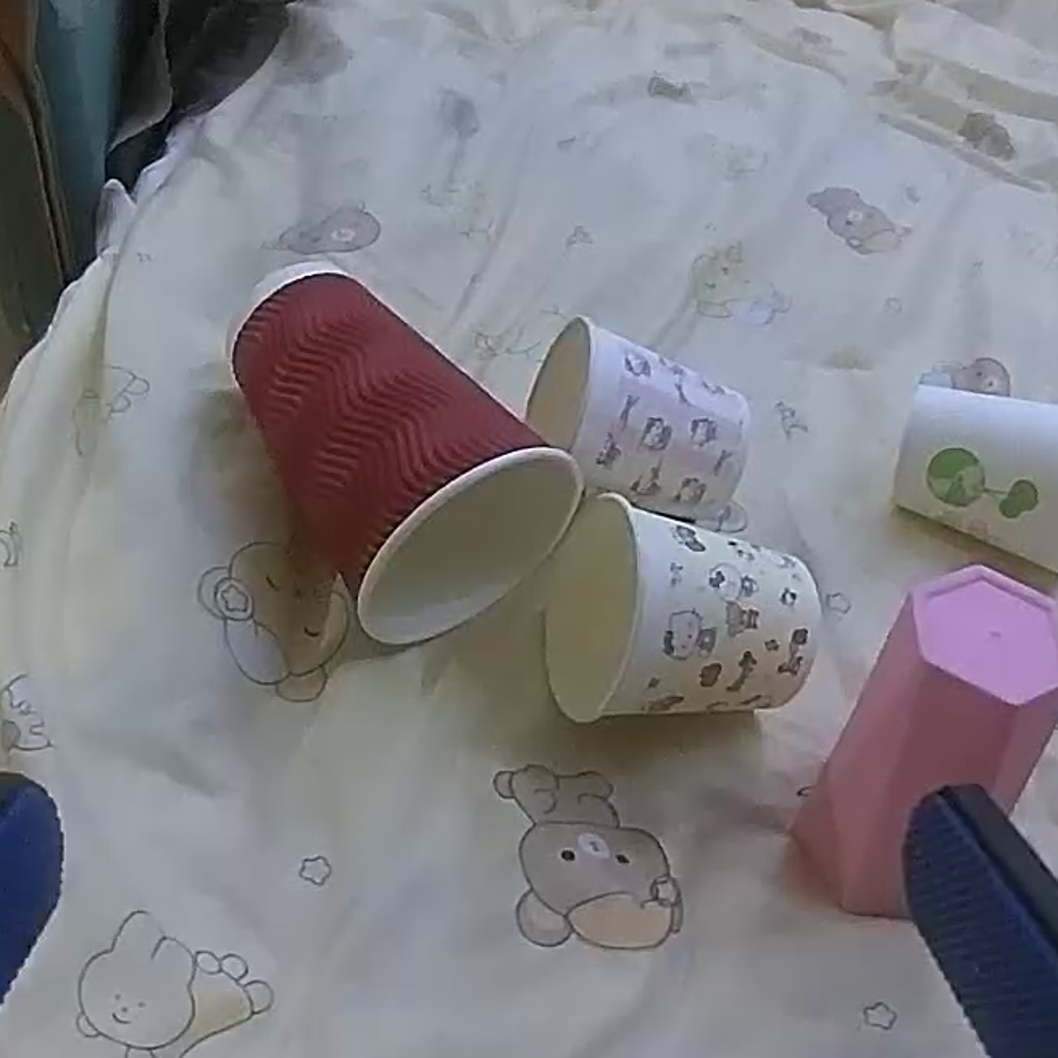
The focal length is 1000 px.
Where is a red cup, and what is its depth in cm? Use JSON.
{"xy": [423, 491], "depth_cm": 29.3}
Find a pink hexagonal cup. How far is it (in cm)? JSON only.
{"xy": [970, 687], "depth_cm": 22.1}
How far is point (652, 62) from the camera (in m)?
0.80
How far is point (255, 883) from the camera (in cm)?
26.8
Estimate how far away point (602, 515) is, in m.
0.31
